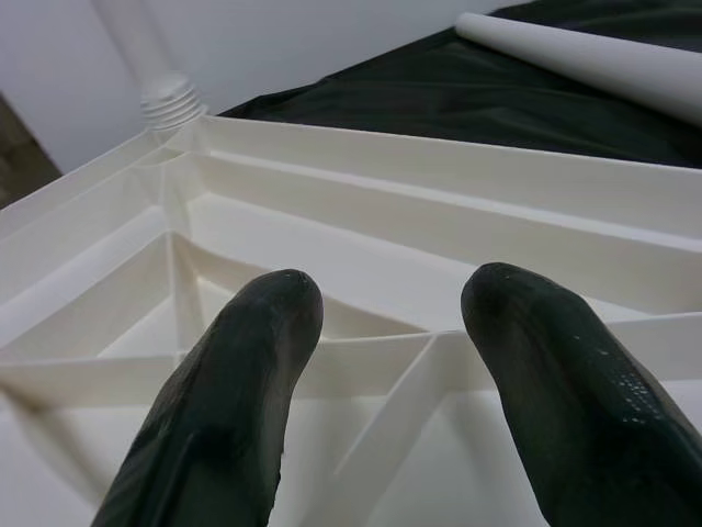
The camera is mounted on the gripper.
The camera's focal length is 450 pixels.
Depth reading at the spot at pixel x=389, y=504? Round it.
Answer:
12 cm.
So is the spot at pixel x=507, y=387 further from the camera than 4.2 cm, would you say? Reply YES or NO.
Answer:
YES.
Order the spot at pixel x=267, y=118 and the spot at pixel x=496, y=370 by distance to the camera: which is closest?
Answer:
The spot at pixel x=496, y=370.
